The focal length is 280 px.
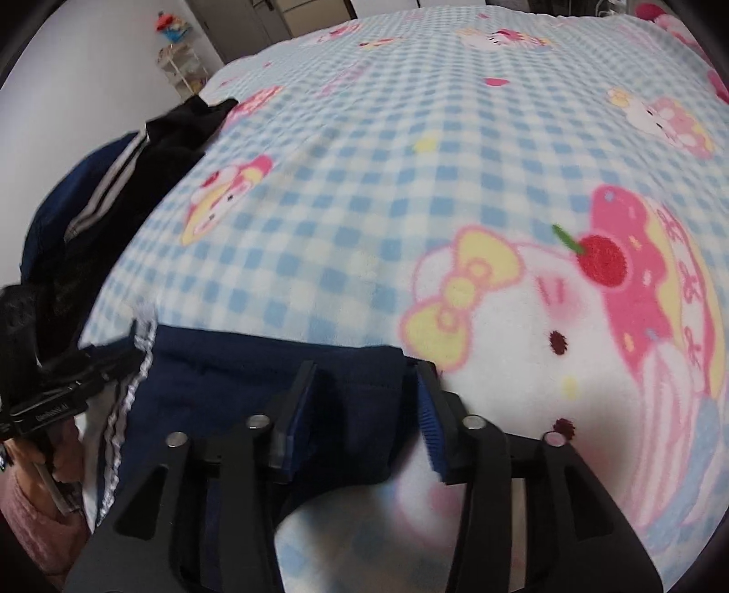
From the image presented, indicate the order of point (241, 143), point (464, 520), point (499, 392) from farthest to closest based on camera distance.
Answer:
point (241, 143) → point (499, 392) → point (464, 520)

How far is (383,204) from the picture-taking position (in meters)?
0.167

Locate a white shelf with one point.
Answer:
(178,69)

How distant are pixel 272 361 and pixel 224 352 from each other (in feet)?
0.107

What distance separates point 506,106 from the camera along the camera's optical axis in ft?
0.608

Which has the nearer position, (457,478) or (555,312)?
(457,478)

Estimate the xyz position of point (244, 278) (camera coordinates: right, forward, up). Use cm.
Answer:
(-7.5, 16.6, 1.1)

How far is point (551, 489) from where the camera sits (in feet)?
0.150

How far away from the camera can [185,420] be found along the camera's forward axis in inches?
4.95

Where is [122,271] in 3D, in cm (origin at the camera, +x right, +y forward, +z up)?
(-27.5, 23.1, 2.8)

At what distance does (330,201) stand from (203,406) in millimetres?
151

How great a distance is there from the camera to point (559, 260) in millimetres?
113

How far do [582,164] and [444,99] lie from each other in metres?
0.147

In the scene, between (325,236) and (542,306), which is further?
(325,236)

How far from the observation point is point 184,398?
0.130 m

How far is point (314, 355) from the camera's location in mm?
123

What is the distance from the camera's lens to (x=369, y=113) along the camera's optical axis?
237 millimetres

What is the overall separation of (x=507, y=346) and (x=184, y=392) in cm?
17.2
